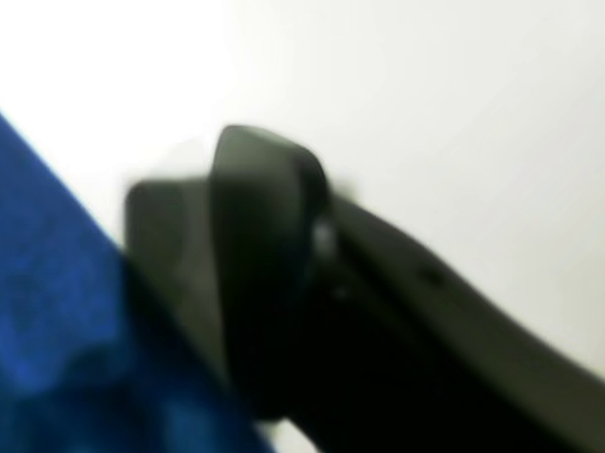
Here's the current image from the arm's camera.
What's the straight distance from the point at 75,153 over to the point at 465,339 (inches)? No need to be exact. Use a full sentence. The distance separating the point at 75,153 and the point at 465,339 is roughly 3 inches.
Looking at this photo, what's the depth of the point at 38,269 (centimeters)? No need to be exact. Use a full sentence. The distance from the camera to the point at 38,269 is 12 centimeters.
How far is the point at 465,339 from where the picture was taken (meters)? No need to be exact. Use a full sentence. The point at 465,339 lies at roughly 0.07 meters from the camera.
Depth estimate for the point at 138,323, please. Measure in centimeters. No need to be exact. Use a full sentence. In camera coordinates, the point at 138,323 has a depth of 13 centimeters.
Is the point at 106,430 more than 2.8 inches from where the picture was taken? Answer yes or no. yes
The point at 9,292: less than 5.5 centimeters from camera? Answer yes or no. no
